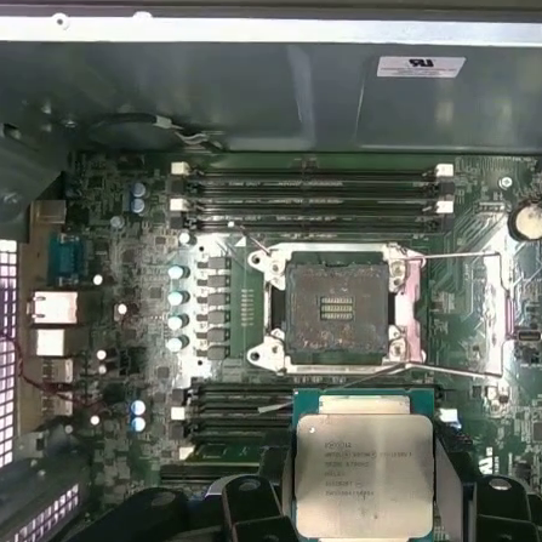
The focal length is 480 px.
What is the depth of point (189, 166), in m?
0.270
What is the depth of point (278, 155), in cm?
28.4
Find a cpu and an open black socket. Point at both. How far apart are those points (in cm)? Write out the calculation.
Cpu: pixel (361, 465), depth ≈ 14.4 cm
Open black socket: pixel (337, 309), depth ≈ 27.8 cm
Gap across the image ≈ 3.5 cm
Depth gap = 27.8 − 14.4 = 13.4 cm
Distance = √(gap across the image² + depth gap²) = √(3.5² + 13.4²) = 13.8 cm
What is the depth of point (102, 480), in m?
0.276
